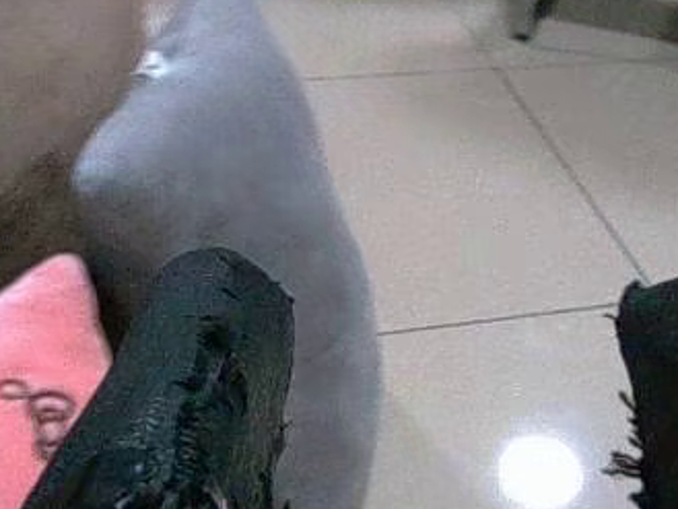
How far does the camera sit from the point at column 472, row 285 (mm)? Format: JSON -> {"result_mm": 902}
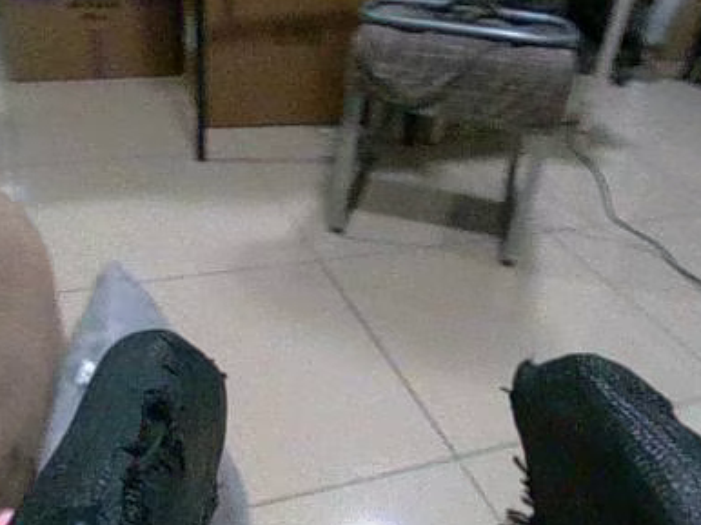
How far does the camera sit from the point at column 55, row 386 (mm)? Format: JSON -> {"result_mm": 612}
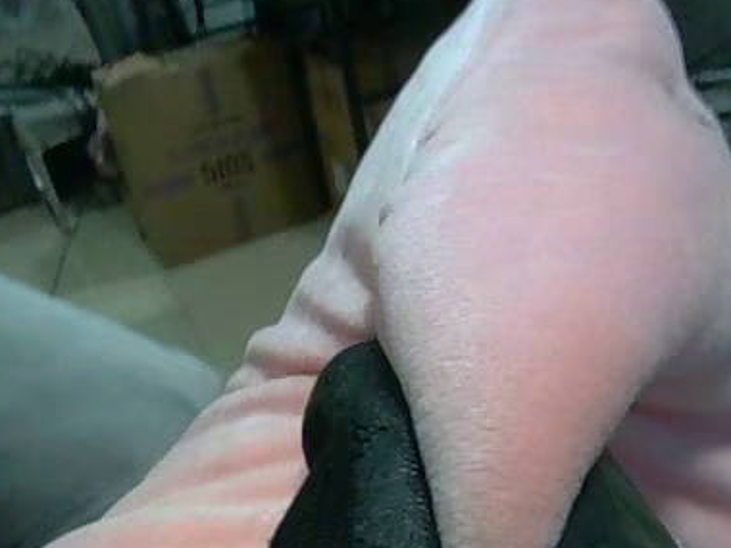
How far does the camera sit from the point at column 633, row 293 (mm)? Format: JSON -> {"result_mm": 73}
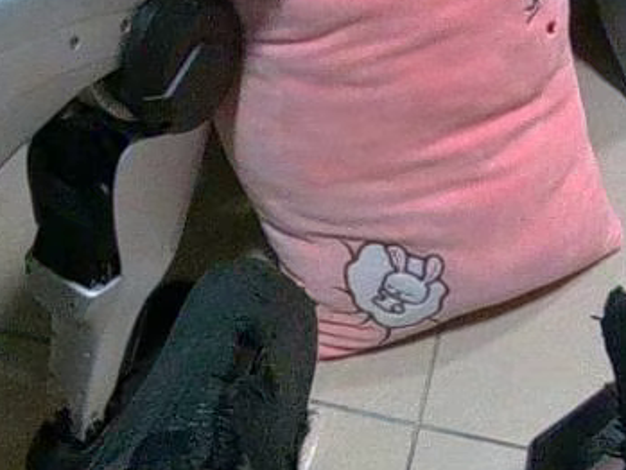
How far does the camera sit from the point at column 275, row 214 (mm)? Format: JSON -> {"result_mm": 513}
